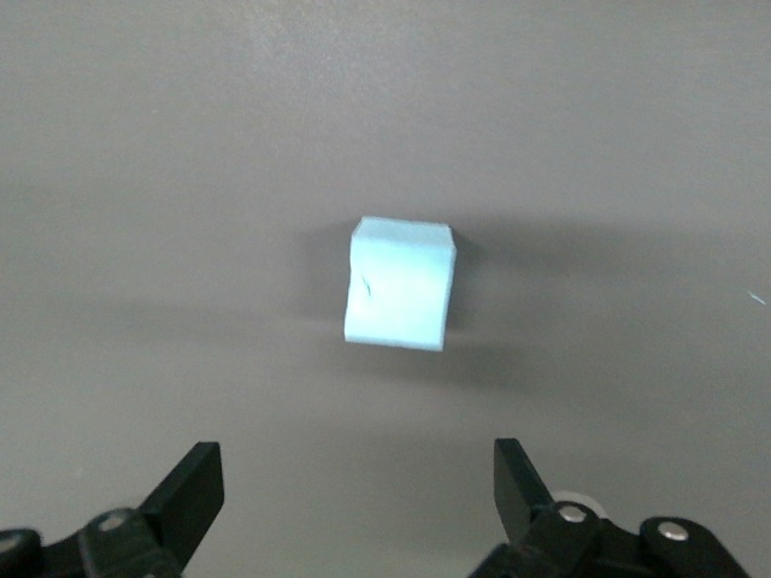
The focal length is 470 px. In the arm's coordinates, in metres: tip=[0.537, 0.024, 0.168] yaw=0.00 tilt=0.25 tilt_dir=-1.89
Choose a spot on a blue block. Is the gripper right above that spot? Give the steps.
Blue block: pixel (402, 259)
Going straight down, the gripper lands at: (385, 342)
Gap right in the picture ≈ 0.010 m
Gap up in the picture ≈ 0.048 m
Picture right, in the arm's axes = (cos(yaw), sin(yaw)) = (cos(0.00), sin(0.00)) = (1.000, 0.000)
Picture up, in the arm's axes = (-sin(yaw), cos(yaw)) = (0.000, 1.000)
Move = gap right * picture right + gap up * picture up = 0.010 * (1.000, 0.000) + 0.048 * (0.000, 1.000) = (0.010, 0.048) m
New position = tip + move = (0.537, 0.024) + (0.010, 0.048) = (0.547, 0.072) m
Length of the move = sqrt(0.010^2 + 0.048^2) = 0.049 m
Lined up (within 0.02 m)? 0.049 >= 0.02, so no
